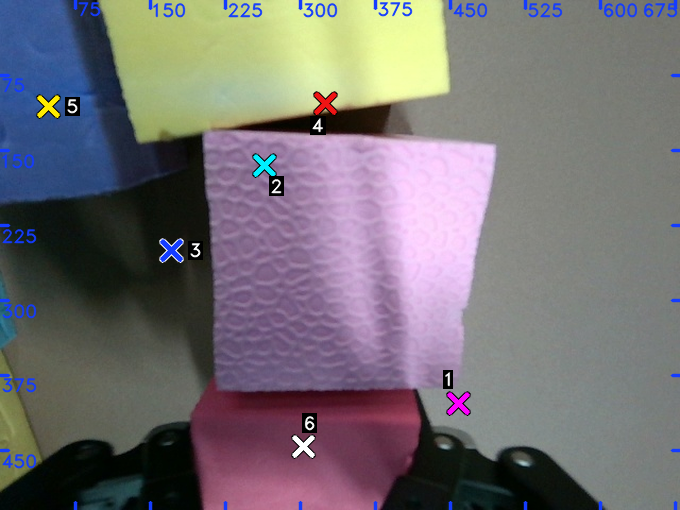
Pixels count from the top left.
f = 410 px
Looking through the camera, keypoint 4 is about 8 cm away.
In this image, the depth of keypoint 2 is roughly 8 cm.
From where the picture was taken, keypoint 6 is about 11 cm away.
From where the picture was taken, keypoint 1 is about 18 cm away.
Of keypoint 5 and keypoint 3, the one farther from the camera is keypoint 3.
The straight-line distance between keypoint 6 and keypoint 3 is 8 cm.
